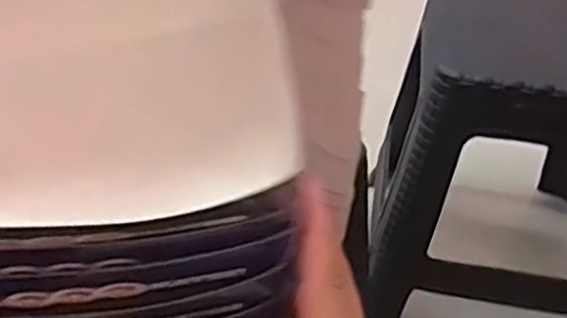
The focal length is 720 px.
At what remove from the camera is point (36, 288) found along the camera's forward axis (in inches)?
11.19

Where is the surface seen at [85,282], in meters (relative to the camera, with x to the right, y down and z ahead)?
(-0.079, 0.049, 0.285)

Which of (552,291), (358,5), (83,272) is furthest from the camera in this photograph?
(552,291)

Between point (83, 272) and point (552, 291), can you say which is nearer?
point (83, 272)

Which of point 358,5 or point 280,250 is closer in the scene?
point 280,250

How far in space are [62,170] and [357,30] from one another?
163mm

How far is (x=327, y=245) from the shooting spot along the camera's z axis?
0.303m

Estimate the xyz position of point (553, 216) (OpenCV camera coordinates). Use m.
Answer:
(0.497, 0.104, 1.342)

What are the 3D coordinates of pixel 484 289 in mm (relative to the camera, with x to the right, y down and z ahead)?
(277, 180, 1009)

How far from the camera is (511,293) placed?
99.5cm

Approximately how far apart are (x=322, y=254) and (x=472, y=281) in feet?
2.503

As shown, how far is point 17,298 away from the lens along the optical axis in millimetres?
289

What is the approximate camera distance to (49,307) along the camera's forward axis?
0.973ft

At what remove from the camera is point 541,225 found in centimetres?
136.7

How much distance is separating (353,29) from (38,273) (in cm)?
19.2

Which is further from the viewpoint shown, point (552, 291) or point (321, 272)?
point (552, 291)

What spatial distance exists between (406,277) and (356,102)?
67.8 centimetres

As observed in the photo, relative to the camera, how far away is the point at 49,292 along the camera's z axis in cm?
29.0

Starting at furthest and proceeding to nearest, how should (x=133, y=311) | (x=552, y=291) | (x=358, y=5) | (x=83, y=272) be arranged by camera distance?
(x=552, y=291)
(x=358, y=5)
(x=133, y=311)
(x=83, y=272)

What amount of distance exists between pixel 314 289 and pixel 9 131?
0.521ft

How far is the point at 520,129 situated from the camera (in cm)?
125.3

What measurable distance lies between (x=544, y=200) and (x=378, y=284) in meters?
0.480

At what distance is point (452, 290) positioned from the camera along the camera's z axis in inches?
40.61
